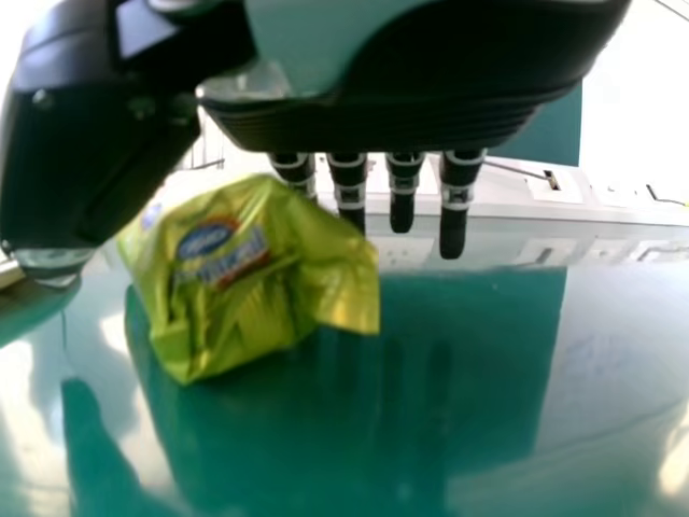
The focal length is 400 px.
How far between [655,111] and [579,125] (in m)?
0.258

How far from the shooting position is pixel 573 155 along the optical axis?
2.342 ft

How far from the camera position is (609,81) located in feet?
2.307

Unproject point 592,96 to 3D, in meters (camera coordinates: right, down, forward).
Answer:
(0.449, -0.325, 0.702)

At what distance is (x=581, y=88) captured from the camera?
691 millimetres

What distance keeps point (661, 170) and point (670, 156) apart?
50 millimetres

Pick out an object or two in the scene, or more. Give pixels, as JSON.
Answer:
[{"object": "biscuit", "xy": [253, 280]}]

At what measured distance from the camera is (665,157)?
79.1 cm

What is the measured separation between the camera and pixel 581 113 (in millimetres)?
704

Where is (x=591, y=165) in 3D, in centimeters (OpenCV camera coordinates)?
(44.9, -18.8, 73.3)

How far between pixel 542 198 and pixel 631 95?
1.319 ft

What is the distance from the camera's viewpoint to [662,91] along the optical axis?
0.744 m

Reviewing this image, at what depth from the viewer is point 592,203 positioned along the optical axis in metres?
0.639

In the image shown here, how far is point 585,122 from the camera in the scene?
0.711 meters
